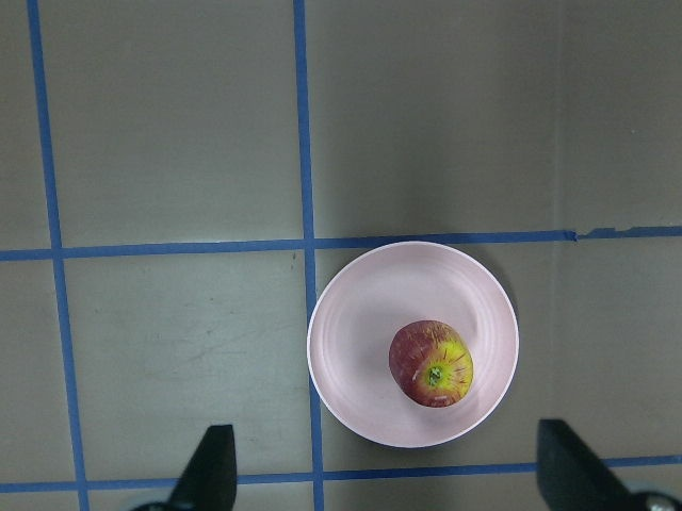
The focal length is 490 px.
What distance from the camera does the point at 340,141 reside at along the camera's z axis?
1.507 feet

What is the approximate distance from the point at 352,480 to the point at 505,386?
0.183 meters

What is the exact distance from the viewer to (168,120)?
45.3 centimetres

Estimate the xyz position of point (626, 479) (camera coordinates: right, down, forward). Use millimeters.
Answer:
(292, 234, 510)

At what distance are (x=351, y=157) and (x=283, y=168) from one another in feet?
0.209

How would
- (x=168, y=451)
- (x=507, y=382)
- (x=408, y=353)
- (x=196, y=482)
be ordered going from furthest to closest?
1. (x=168, y=451)
2. (x=507, y=382)
3. (x=408, y=353)
4. (x=196, y=482)

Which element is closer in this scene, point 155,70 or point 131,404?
point 155,70

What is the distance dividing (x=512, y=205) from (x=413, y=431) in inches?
9.34

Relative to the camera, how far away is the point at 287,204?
0.466 meters

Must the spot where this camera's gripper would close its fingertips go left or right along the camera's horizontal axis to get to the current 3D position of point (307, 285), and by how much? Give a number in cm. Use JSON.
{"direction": "left", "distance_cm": 4.9}

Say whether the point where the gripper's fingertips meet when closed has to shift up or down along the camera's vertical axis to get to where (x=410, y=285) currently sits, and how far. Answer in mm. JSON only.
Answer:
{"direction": "up", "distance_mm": 29}

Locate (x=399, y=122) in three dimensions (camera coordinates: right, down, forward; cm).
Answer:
(5.0, -12.3, 45.8)

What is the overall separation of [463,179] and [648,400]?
297 mm

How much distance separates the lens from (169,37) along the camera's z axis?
0.444 m

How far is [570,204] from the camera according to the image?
1.547ft

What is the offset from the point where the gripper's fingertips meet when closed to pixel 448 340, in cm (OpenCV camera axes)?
(7.5, 1.4, 25.9)

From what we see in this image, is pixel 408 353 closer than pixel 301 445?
Yes

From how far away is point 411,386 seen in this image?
416 millimetres

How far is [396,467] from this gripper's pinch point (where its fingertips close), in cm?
37.9

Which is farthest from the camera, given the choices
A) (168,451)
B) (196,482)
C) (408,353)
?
(168,451)

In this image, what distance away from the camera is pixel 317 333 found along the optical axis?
1.523 ft

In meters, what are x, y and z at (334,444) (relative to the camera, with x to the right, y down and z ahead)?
(-0.012, 0.192, 0.497)

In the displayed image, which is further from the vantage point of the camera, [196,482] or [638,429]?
[638,429]

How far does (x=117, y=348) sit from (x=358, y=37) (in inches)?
14.68

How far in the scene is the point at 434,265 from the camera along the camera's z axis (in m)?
0.465

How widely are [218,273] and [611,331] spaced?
1.278 feet

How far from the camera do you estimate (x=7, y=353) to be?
477mm
